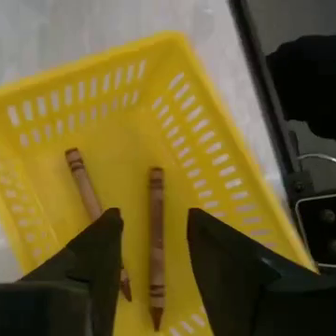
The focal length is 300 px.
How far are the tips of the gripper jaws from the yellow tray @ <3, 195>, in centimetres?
6.2

